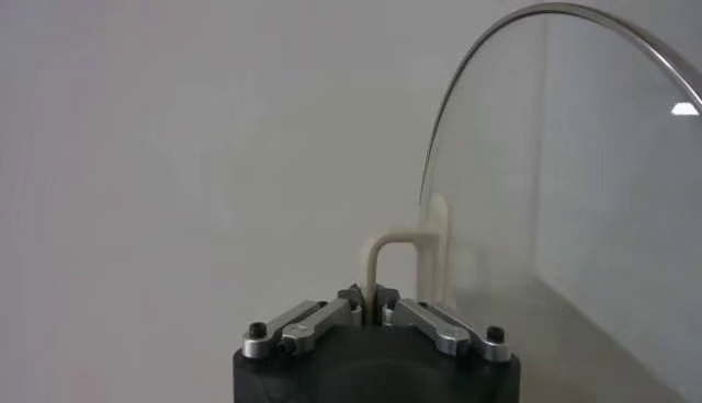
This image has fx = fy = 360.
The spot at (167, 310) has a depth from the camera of 518 millimeters.
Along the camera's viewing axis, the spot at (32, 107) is 491 millimeters out.
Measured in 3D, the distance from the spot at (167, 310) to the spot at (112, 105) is 295 millimeters.
